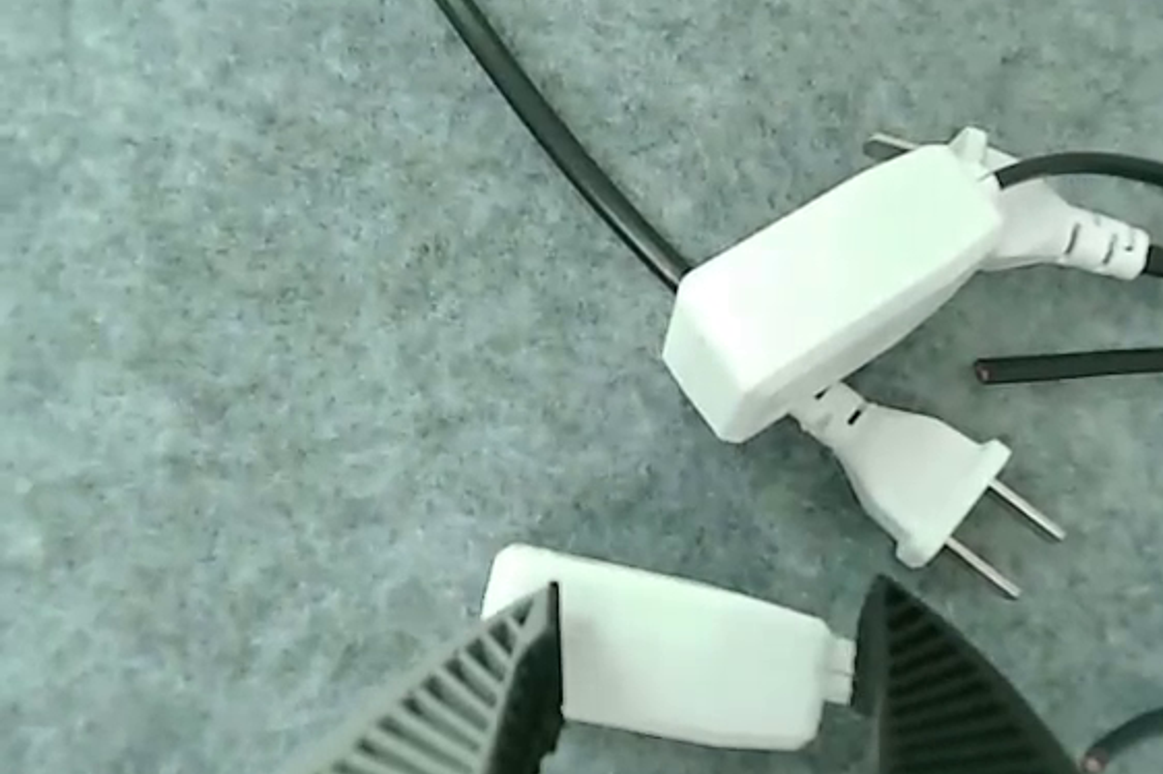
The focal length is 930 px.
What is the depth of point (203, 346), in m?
0.15
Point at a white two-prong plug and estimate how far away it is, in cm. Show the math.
Pixel: (917, 474)
Edge pixels: (879, 523), (991, 440)
Size in pixels = √((991 − 879)² + (523 − 440)²) = 139 px
Physical size ≈ 2.3 cm
Distance from the camera = focal length × physical size / size in pixels = 930 × 2.3 / 139 = 15.4 cm
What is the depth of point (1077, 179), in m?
0.18
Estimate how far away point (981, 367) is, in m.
0.17
